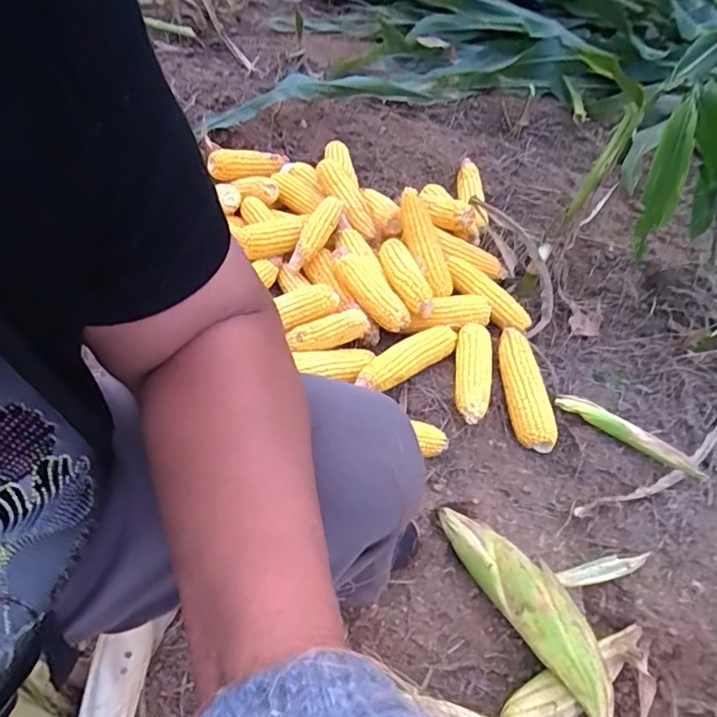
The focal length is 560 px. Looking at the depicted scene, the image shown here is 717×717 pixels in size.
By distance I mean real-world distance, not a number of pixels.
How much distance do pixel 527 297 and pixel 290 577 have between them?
930 millimetres

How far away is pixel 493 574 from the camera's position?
676 millimetres

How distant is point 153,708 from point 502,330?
70.9 centimetres

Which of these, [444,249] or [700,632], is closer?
[700,632]

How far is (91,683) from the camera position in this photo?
0.572 metres

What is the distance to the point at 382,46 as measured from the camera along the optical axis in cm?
167.1

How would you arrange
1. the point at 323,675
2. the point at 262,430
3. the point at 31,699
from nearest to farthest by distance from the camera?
the point at 323,675 < the point at 262,430 < the point at 31,699

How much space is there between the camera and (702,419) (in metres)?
0.884

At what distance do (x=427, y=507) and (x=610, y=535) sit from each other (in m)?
0.249

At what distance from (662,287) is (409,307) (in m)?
0.524

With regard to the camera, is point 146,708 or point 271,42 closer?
point 146,708

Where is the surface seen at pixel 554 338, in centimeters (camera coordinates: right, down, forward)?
(35.7, -3.6, 101.8)

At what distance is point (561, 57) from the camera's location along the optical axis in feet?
4.513

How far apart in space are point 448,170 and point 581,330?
48.2 centimetres

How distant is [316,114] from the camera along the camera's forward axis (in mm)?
1340

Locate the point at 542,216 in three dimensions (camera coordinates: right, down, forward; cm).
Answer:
(39.6, -30.6, 120.2)

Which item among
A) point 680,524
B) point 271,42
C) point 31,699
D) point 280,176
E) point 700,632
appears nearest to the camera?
point 31,699

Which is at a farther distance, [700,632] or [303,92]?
[303,92]

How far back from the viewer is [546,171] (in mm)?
1299

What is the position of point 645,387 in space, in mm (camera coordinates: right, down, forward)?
(477, 48, 931)

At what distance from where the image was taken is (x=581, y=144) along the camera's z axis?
1433 mm

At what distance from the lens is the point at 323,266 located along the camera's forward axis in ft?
3.227

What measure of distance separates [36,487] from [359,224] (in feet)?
2.810
